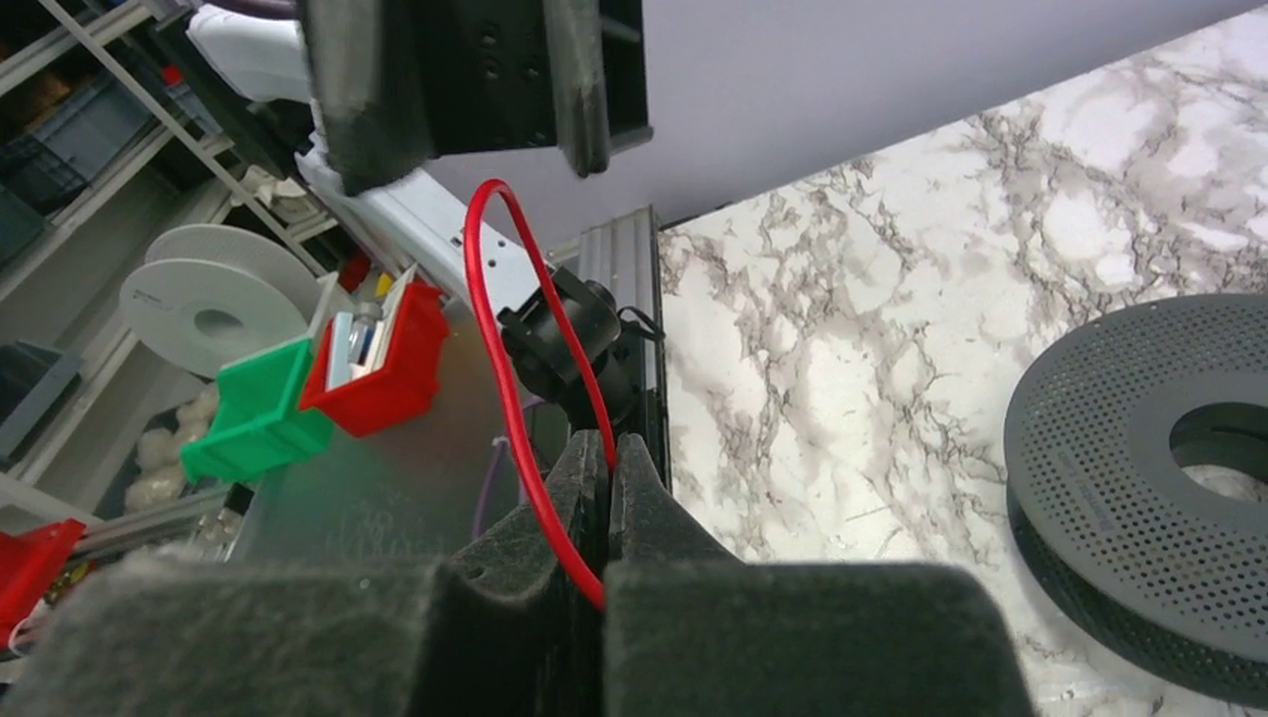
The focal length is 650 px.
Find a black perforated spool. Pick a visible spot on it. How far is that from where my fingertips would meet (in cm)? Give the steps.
Where the fingertips would meet: pixel (614, 445), depth: about 14.9 cm
Black perforated spool: pixel (1138, 404), depth: about 33.5 cm
Forward = object depth - fingertip depth = 33.5 - 14.9 = 18.6 cm
Right of the fingertips: about 26.7 cm
Down from the fingertips: about 0.3 cm
Straight-line distance = sqrt(forward^2 + right^2 + down^2) = sqrt(18.6^2 + 26.7^2 + 0.3^2) = 32.5 cm
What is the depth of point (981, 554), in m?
0.38
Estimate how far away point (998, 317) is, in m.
0.48
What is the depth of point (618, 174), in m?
0.74
